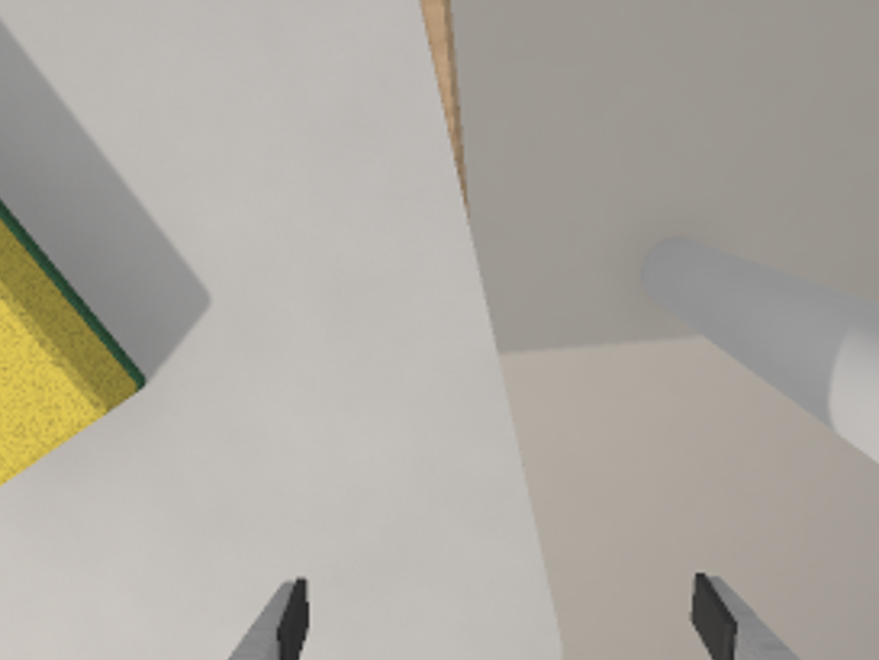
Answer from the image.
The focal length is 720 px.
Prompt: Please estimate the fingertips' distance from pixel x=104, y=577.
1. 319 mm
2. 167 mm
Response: 2

